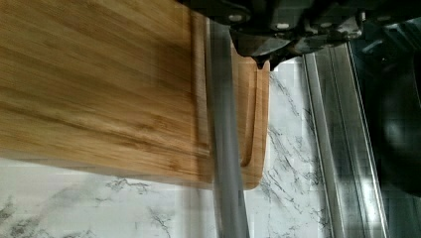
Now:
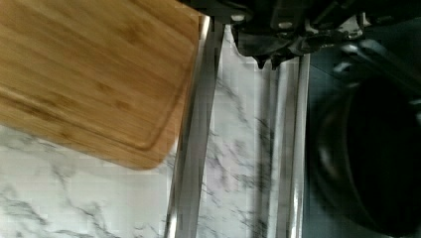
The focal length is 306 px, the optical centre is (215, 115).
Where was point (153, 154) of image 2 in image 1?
[252, 168]
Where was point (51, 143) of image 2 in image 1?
[144, 181]
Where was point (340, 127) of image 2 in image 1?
[409, 106]
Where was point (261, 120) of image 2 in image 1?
[307, 110]
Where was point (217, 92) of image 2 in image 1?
[271, 86]
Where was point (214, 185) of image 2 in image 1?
[292, 190]
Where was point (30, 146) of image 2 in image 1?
[120, 191]
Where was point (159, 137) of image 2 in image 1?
[252, 148]
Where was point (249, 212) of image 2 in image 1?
[321, 210]
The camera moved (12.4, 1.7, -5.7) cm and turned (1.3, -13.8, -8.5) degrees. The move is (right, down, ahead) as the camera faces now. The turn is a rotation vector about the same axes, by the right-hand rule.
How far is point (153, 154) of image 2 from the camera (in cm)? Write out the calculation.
In image 1: (252, 168)
Lens distortion: small
Corrected for the turn = (252, 168) rotated by (-1.3, 13.8, 8.5) degrees = (321, 189)
Parallax in x = 321 - 153 = 168 px
Pixels from centre = 321 - 215 = 106 px
Depth = (focal length · move right - pixels from centre · move ahead) / parallax = (306 · 12.4 - 106 · (-5.7)) / 168 = (3794.4 - (-604.2)) / 168 = 4398.6 / 168 = 26.2 cm
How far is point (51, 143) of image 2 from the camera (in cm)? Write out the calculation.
In image 1: (144, 181)
Lens distortion: small
Corrected for the turn = (144, 181) rotated by (-1.3, 13.8, 8.5) degrees = (209, 181)
Parallax in x = 209 - 51 = 158 px
Pixels from centre = 209 - 215 = -6 px
Depth = (focal length · move right - pixels from centre · move ahead) / parallax = (306 · 12.4 - (-6) · (-5.7)) / 158 = (3794.4 - 34.2) / 158 = 3760.2 / 158 = 23.8 cm
